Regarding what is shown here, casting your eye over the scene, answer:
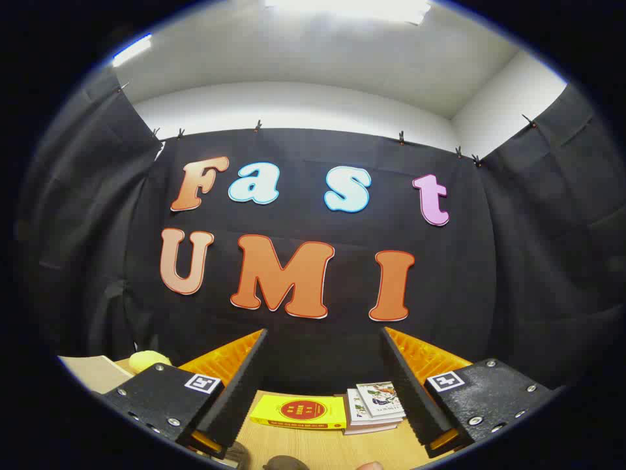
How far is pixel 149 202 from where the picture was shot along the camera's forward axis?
932 mm

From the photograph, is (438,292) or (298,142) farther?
(298,142)

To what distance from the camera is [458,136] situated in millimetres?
1463

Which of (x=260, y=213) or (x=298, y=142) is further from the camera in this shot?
(x=298, y=142)

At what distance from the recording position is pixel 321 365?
64.1cm

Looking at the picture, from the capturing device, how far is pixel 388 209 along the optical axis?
85.1cm

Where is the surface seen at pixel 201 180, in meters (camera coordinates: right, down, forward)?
(-0.559, -0.314, 0.936)

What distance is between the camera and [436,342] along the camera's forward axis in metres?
0.658

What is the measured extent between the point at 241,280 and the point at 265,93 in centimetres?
176.7

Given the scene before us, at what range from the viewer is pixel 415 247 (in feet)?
2.614

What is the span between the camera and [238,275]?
0.766 m

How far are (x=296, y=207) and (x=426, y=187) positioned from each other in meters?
0.621

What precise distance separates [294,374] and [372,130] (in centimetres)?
172.2

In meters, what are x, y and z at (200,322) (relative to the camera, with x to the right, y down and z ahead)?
(-0.462, 0.393, 0.713)

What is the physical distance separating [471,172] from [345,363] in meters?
1.292

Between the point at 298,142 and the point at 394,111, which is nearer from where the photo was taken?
the point at 298,142

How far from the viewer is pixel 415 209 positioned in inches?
33.65
